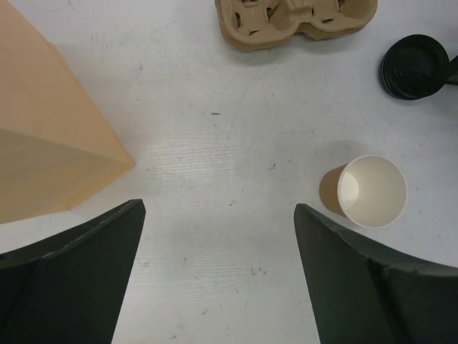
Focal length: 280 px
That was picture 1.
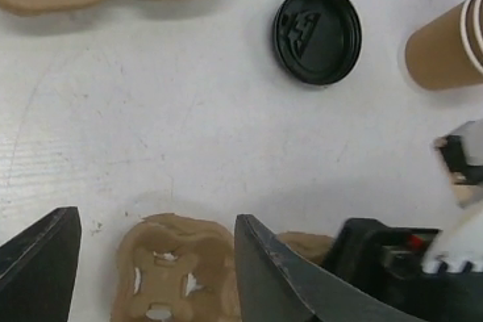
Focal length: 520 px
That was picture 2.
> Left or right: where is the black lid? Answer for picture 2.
Right.
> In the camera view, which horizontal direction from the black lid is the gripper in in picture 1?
Left.
